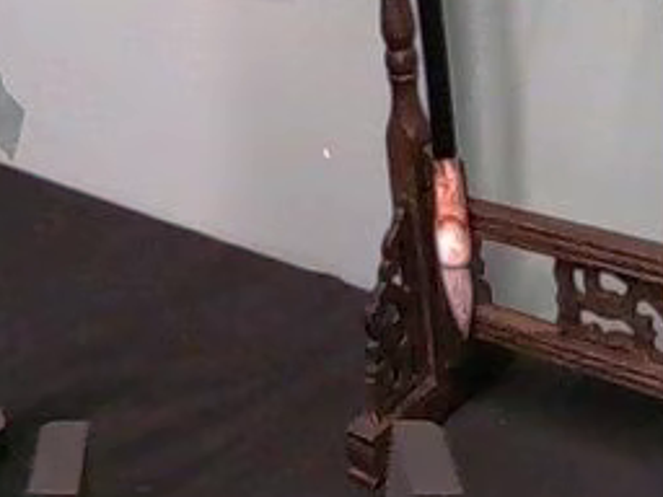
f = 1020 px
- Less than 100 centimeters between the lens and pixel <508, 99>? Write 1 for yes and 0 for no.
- 1
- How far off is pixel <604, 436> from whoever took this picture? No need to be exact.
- 43 centimeters.
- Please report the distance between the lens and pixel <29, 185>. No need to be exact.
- 73 centimeters.
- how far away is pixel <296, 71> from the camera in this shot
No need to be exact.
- 51 centimeters.
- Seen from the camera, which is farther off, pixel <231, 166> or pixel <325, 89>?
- Pixel <231, 166>.
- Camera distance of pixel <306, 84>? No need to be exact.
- 51 centimeters.
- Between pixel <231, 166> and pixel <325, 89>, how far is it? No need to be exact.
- 10 centimeters.
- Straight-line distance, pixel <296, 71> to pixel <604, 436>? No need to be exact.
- 22 centimeters.
